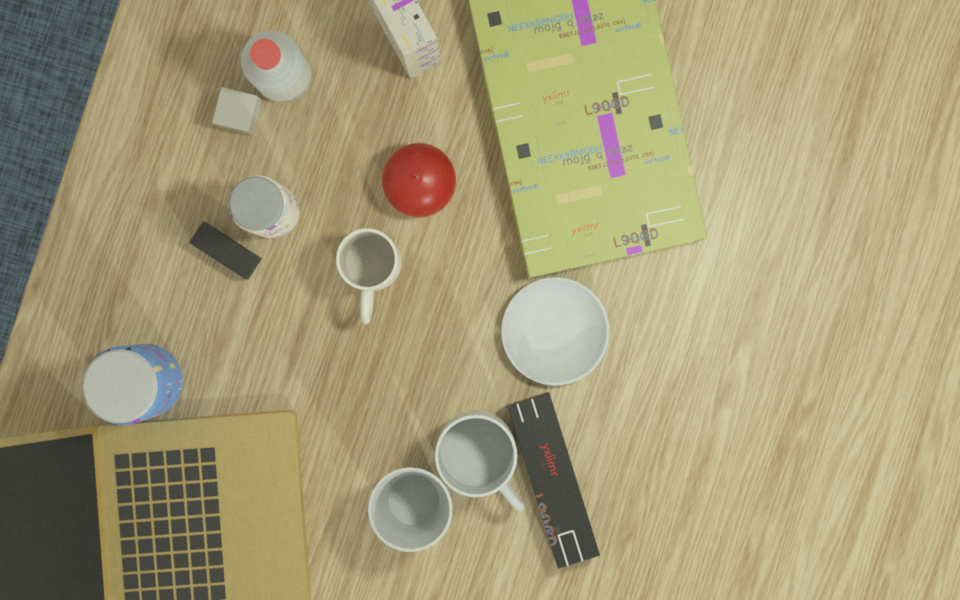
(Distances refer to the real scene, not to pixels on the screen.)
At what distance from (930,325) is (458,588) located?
60.0 cm

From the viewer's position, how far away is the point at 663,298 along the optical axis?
6.127ft

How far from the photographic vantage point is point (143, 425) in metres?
1.85

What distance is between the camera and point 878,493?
1866 mm

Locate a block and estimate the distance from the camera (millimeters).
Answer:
[225, 250], 1842 millimeters

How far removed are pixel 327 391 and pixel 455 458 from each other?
16.1 centimetres

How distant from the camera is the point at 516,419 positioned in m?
1.83

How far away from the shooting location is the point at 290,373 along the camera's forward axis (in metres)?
1.87

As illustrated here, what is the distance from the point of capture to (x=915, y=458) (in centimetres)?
186.6

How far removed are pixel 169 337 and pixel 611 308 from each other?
493 millimetres

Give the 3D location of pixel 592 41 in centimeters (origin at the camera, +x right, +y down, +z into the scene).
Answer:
(12.1, -27.9, 181.2)

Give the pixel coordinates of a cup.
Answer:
(410,509)

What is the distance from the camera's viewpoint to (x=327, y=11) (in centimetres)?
186.9

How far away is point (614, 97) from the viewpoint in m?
1.81

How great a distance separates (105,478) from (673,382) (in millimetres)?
638

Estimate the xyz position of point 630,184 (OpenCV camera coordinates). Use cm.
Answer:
(16.2, -12.5, 181.1)
